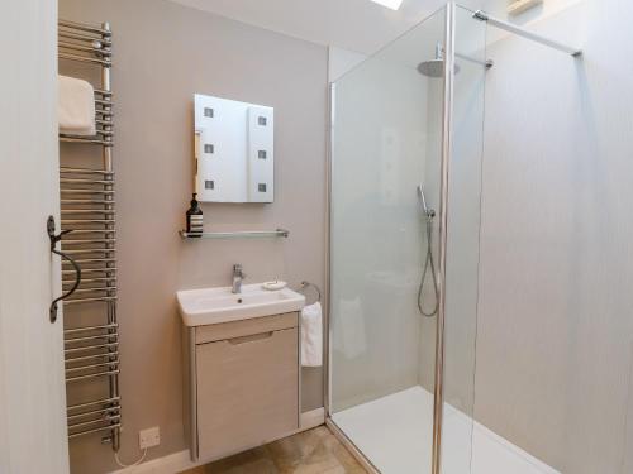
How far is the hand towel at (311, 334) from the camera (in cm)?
197.1
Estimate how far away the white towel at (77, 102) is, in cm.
129.2
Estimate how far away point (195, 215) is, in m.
1.684
